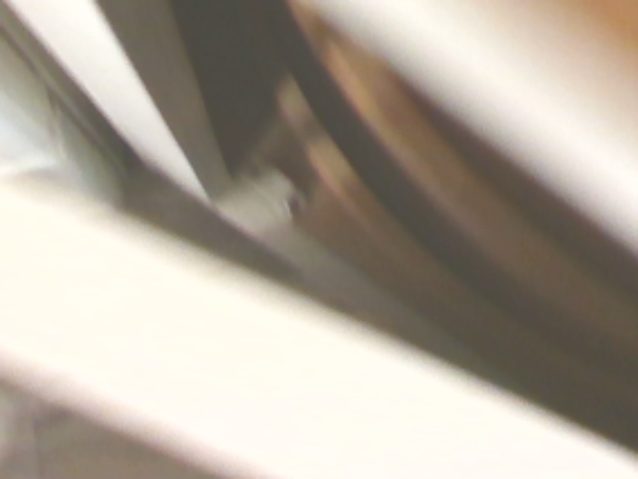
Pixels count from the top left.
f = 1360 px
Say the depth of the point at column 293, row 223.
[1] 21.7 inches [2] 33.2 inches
2
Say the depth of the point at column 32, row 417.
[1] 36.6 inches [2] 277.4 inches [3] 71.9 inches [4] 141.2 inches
1
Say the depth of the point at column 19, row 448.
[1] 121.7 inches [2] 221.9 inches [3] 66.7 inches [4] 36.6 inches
4
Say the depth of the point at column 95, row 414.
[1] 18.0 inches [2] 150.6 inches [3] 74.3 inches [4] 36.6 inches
4
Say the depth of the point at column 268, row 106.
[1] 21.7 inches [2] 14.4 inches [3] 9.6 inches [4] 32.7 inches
4
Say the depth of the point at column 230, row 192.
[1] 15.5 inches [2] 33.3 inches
2
